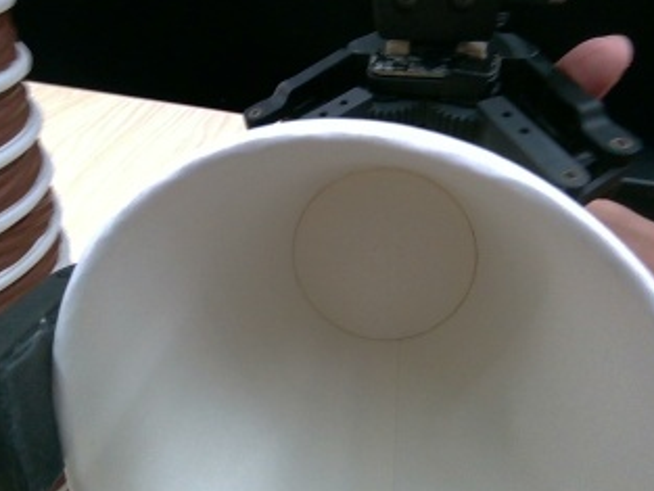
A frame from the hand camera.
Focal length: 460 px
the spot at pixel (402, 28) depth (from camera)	17.0 centimetres
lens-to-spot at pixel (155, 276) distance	6.3 centimetres
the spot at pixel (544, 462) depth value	6.7 centimetres
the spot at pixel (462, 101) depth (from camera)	17.0 centimetres
